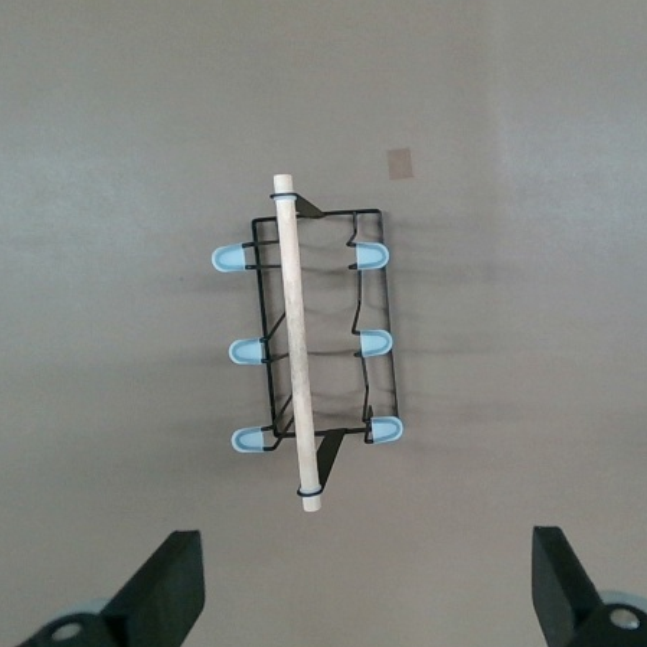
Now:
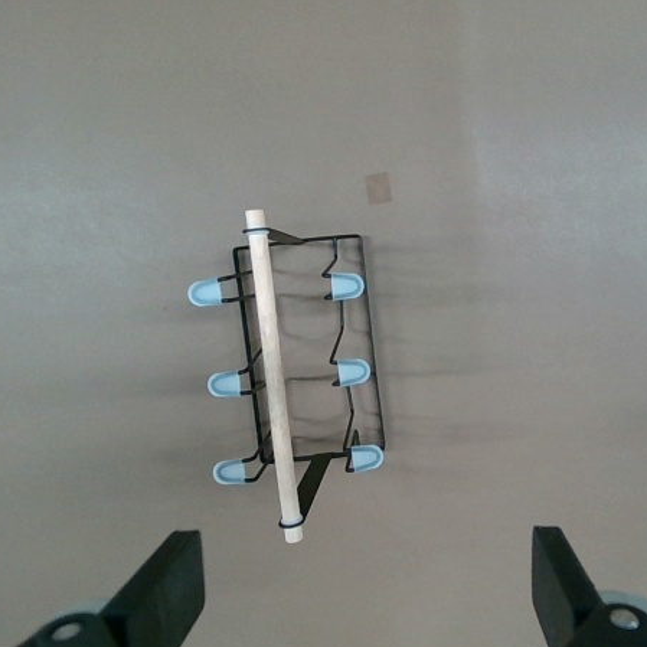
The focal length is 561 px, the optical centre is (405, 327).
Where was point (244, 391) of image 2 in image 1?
[264, 359]
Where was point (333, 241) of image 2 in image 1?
[353, 215]
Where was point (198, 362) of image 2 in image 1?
[213, 334]
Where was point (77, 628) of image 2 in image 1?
on the gripper
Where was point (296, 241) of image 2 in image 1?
[316, 213]
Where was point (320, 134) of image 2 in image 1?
[343, 107]
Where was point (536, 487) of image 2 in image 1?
[548, 468]
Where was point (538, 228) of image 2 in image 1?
[558, 208]
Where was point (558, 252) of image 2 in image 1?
[578, 233]
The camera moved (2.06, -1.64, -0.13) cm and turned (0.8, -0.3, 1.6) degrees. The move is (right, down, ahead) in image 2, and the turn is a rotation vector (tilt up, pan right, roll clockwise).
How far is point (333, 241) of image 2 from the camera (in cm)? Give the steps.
Match in image 1: (353, 215)
Lens distortion: small
Corrected for the turn = (353, 215) rotated by (-0.8, 0.3, -1.6) degrees = (353, 225)
Shift in x = 353 - 333 = 20 px
Pixels from centre = 353 - 405 = -52 px
Depth = (focal length * move right - pixels from centre * move ahead) / shift = (561 * 2.06 - (-52) * (-0.13)) / 20 = (1155.66 - 6.76) / 20 = 1148.9 / 20 = 57.4 cm
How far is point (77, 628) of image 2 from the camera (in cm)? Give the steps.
Match in image 1: it moves with the camera, so can't triangulate
Depth: about 10.5 cm
